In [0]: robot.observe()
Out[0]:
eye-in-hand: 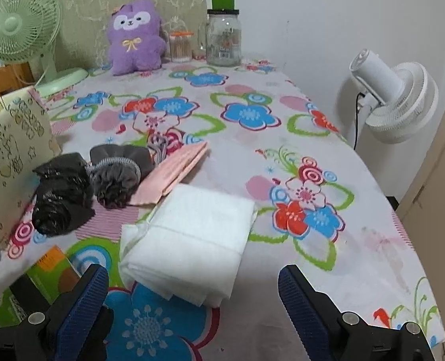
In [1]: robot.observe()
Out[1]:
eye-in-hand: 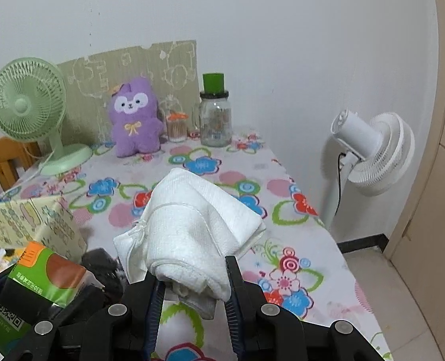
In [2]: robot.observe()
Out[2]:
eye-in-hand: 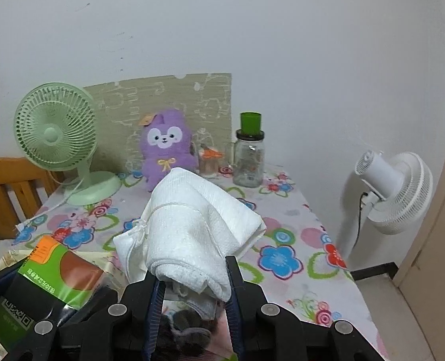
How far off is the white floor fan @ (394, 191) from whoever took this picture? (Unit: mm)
approx. 644 mm

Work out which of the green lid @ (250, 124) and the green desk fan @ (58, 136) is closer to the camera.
the green desk fan

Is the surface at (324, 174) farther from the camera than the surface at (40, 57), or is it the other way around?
the surface at (324, 174)

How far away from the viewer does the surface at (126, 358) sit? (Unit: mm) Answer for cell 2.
approx. 59 mm

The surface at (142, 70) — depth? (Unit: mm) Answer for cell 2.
approx. 610 mm

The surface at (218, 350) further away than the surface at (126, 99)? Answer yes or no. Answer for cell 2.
no

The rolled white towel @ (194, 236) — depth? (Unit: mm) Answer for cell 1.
approx. 104 mm

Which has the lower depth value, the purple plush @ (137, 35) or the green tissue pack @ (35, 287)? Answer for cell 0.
the green tissue pack

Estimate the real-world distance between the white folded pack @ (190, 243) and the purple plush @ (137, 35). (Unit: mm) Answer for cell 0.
approx. 530 mm

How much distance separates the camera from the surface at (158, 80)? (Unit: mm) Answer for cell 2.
approx. 632 mm

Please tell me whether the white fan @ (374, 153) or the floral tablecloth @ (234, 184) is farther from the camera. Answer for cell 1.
the white fan

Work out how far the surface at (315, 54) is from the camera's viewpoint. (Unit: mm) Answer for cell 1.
approx. 681 mm

